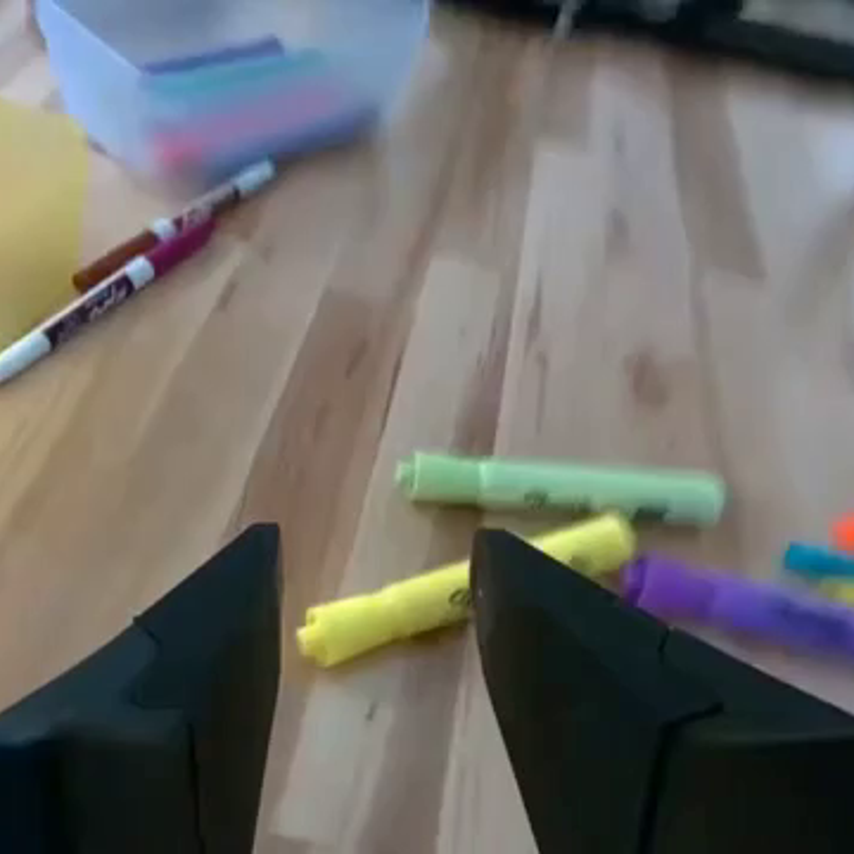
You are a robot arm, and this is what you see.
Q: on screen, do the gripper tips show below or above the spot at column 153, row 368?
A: Below.
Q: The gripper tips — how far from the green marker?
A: 186 mm.
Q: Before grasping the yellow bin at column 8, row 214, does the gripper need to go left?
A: Yes.
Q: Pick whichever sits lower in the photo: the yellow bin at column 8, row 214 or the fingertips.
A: The fingertips.
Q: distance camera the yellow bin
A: 272 mm.
